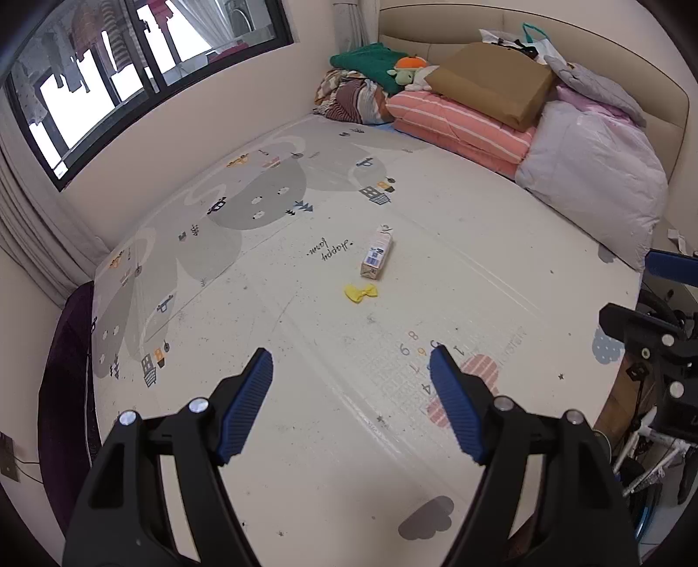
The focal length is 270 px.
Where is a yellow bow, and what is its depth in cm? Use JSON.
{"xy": [354, 294], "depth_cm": 57.1}
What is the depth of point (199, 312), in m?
0.61
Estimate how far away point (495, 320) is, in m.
0.48
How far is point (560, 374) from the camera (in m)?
0.38
